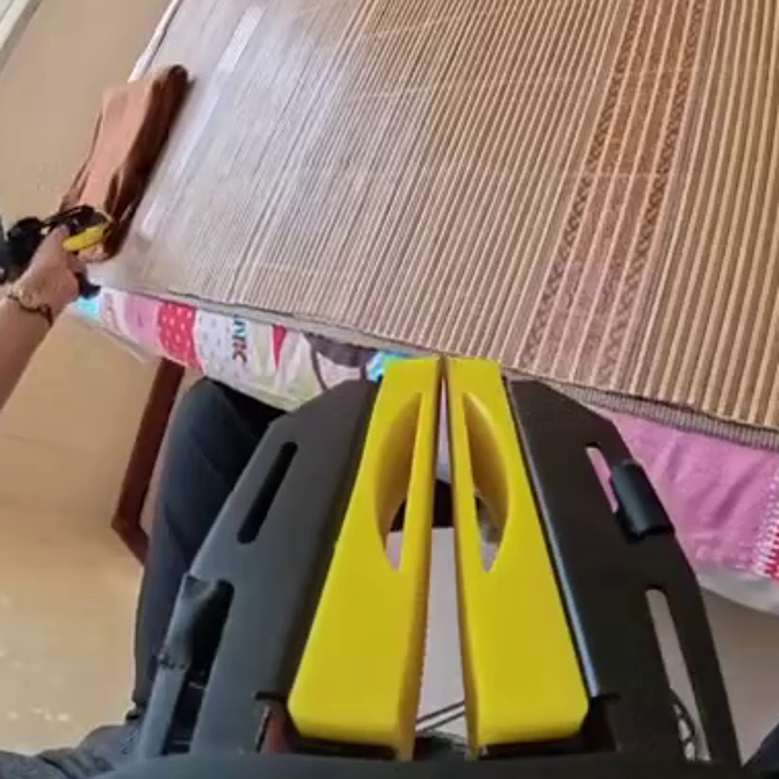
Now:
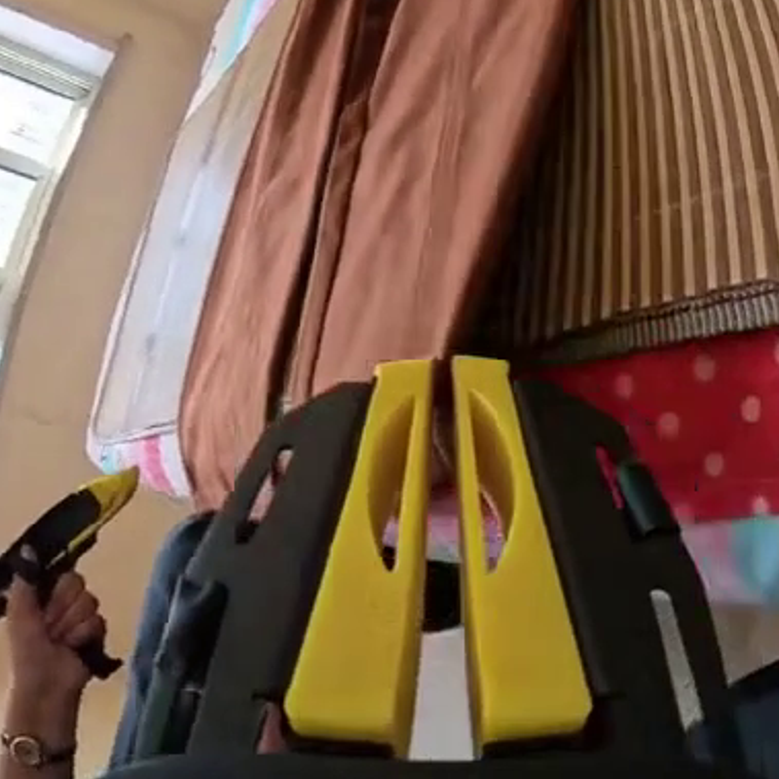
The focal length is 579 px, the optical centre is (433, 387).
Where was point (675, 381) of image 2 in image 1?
out of view
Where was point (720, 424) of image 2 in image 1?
out of view
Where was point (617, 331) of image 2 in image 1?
out of view
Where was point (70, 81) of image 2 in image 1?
out of view
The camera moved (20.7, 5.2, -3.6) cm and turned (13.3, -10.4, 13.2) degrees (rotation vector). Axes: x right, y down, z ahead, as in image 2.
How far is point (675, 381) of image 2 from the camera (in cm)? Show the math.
In image 1: out of view, so can't triangulate
Depth ≈ 19.6 cm
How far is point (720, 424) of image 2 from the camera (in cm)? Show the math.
In image 1: out of view, so can't triangulate
Depth ≈ 18.3 cm
